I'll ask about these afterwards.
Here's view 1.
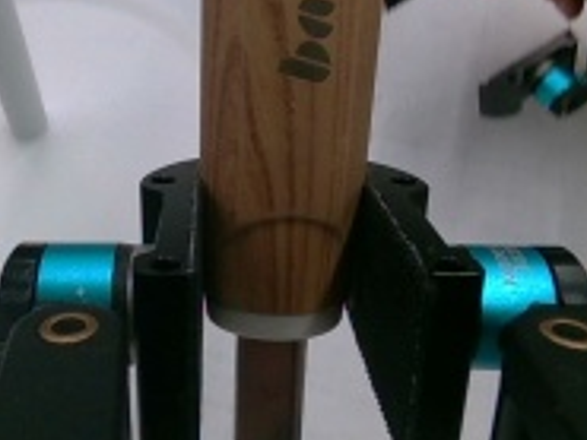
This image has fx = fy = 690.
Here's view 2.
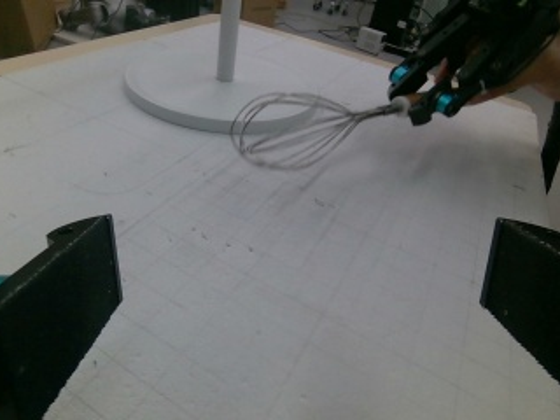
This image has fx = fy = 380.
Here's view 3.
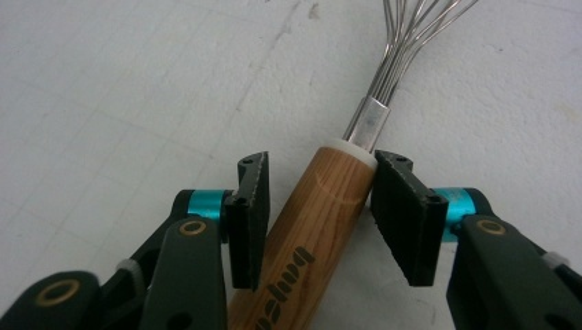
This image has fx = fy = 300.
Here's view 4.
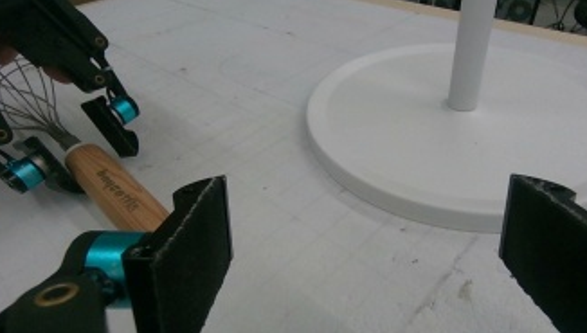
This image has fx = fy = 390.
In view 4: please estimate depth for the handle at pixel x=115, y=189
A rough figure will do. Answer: About 21 centimeters
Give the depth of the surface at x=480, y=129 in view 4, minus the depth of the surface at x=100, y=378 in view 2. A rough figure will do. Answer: 7 centimeters
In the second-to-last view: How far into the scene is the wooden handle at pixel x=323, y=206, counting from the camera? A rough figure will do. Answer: About 10 centimeters
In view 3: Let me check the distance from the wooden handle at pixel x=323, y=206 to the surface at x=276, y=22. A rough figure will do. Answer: About 10 centimeters
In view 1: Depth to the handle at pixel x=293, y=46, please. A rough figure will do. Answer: About 9 centimeters
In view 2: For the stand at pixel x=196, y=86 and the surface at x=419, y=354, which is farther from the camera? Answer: The stand at pixel x=196, y=86
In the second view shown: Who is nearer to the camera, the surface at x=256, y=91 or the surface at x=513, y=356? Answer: The surface at x=513, y=356
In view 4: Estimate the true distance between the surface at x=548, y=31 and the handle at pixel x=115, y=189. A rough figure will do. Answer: About 39 centimeters
